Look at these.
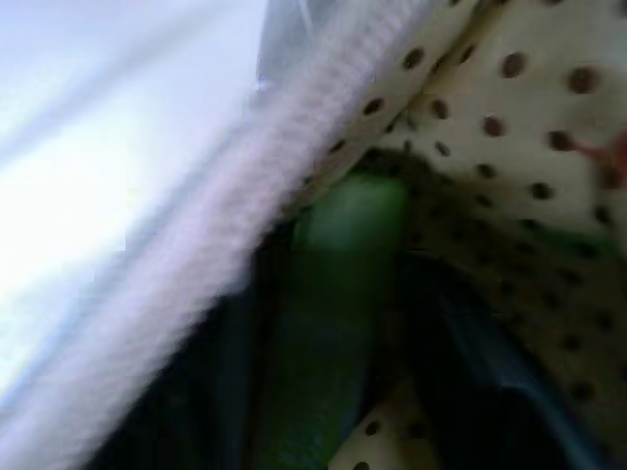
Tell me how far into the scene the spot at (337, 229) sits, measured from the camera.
The depth is 81 millimeters.

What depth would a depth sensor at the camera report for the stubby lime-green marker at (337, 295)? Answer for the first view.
About 80 millimeters.

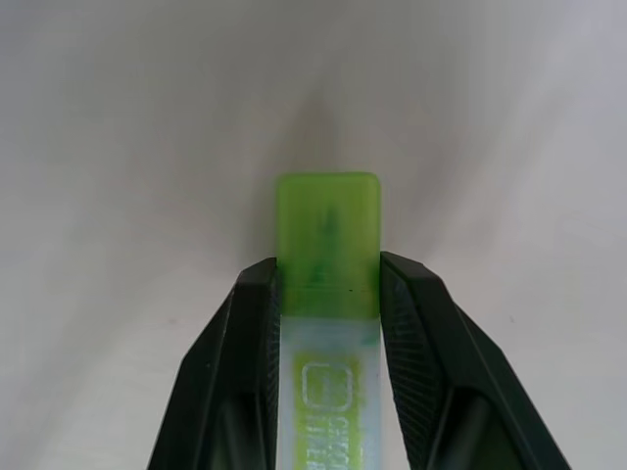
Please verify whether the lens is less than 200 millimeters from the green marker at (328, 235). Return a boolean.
true

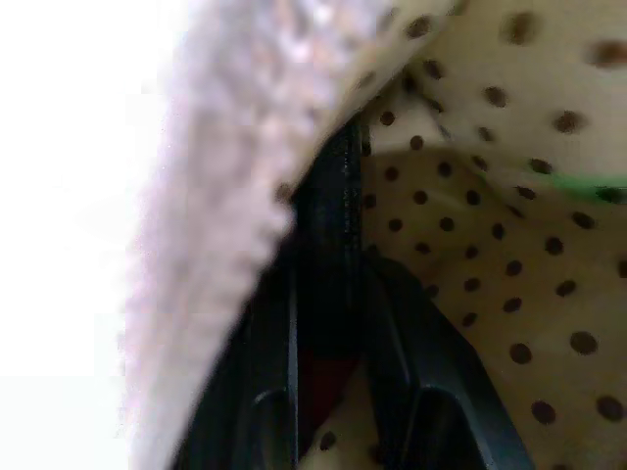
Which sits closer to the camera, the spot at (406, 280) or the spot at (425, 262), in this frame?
The spot at (406, 280) is closer to the camera.

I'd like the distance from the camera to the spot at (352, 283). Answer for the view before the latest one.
About 89 millimeters from the camera.

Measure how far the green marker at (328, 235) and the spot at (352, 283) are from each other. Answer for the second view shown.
Around 12 millimeters, point to point.

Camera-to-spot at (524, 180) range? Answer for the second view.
It's 107 millimeters away.

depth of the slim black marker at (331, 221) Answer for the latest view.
Depth: 81 millimeters.

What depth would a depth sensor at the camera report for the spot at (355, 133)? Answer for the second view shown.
Maybe 104 millimeters.

